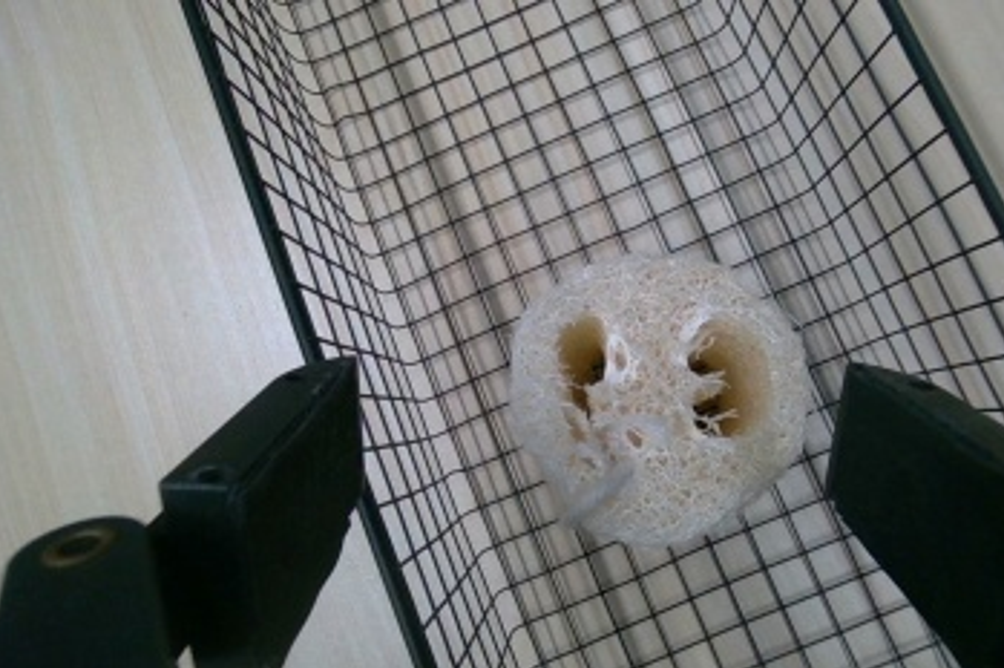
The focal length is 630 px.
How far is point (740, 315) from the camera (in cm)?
13.0
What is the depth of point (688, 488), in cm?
12.0
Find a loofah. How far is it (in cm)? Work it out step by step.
Position in the image: (660, 367)
Opposite edges: (510, 403), (804, 403)
Size in the image = 804 - 510 = 294 px
True size ≈ 5.9 cm
Distance = focal length · true size / size in the image = 630 · 5.9 / 294 = 12.6 cm
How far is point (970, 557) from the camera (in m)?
0.07
